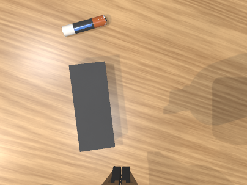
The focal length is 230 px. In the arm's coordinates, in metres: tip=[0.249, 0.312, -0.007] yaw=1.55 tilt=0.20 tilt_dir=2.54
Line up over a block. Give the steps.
Block: at (92, 106)
Spot straight below the gripper: (116, 137)
Error right in the picture ≈ -0.025 m
Error up in the picture ≈ 0.037 m
Picture right, in the arm's axes = (cos(yaw), sin(yaw)) = (cos(1.55), sin(1.55)) = (0.021, 1.000)
Picture up, in the arm's axes = (-sin(yaw), cos(yaw)) = (-1.000, 0.021)
Move = error right × picture right + error up × picture up = -0.025 × (0.021, 1.000) + 0.037 × (-1.000, 0.021) = (-0.038, -0.024) m
Goal = tip + move = (0.249, 0.312) + (-0.038, -0.024) = (0.211, 0.288) m
Distance to move = √((-0.038)² + (-0.024)²) = 0.045 m
Already lined up (within 0.02 m)? 0.045 ≥ 0.02, so no
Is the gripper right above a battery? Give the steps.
Battery: at (84, 25)
Spot straight below the gripper: (116, 137)
Error right in the picture ≈ -0.032 m
Error up in the picture ≈ 0.116 m
Picture right, in the arm's axes = (cos(yaw), sin(yaw)) = (cos(1.55), sin(1.55)) = (0.021, 1.000)
Picture up, in the arm's axes = (-sin(yaw), cos(yaw)) = (-1.000, 0.021)
Move = error right × picture right + error up × picture up = -0.032 × (0.021, 1.000) + 0.116 × (-1.000, 0.021) = (-0.117, -0.030) m
Goal = tip + move = (0.249, 0.312) + (-0.117, -0.030) = (0.132, 0.282) m
Distance to move = √((-0.117)² + (-0.030)²) = 0.121 m
Lined up (within 0.02 m)? 0.121 ≥ 0.02, so no
